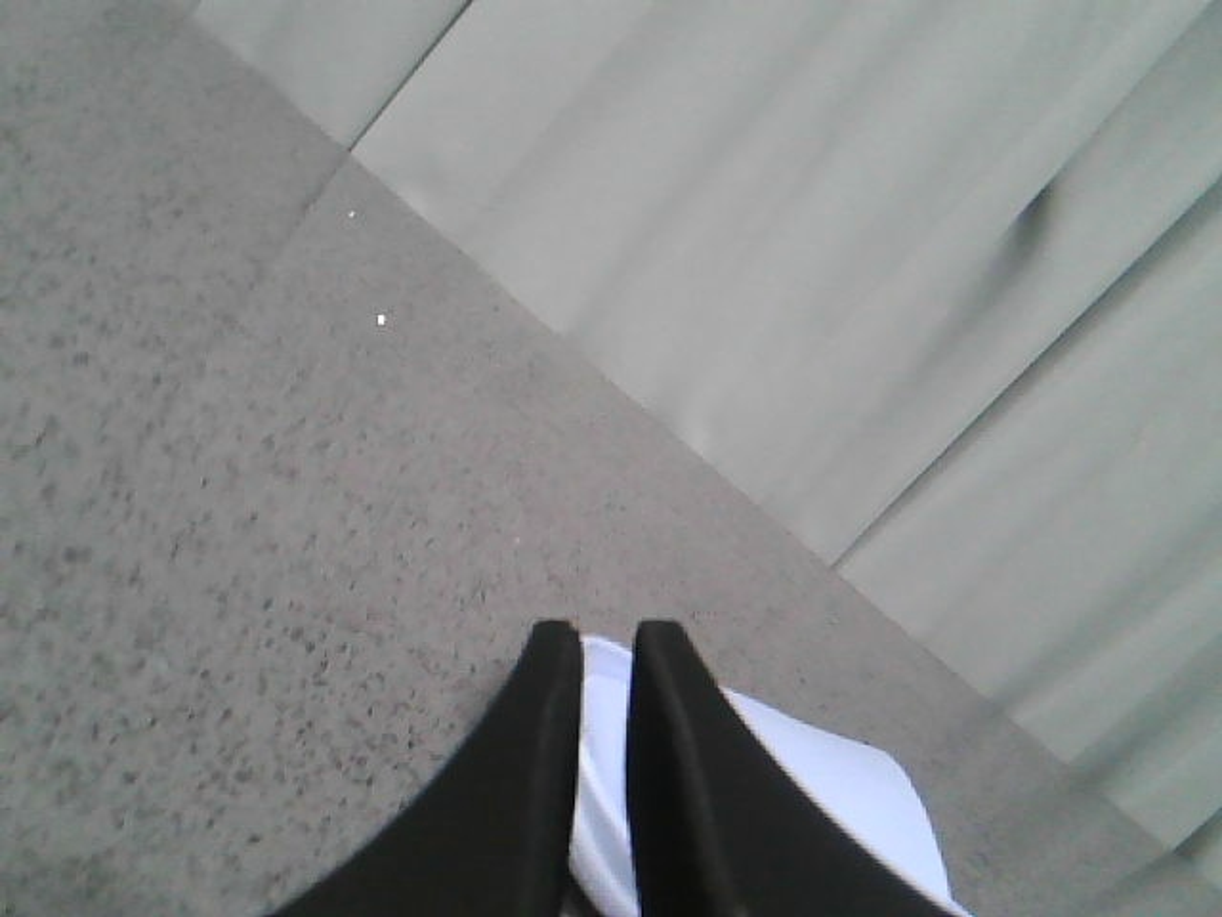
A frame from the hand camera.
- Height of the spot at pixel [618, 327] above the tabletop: 30 millimeters.
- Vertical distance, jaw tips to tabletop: 105 millimeters.
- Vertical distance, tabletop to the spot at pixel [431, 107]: 59 millimeters.
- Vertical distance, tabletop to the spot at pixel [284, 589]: 0 millimeters.
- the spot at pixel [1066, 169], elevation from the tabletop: 291 millimeters.
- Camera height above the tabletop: 160 millimeters.
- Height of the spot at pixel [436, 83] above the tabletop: 72 millimeters.
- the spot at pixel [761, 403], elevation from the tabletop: 56 millimeters.
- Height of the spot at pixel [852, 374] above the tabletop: 112 millimeters.
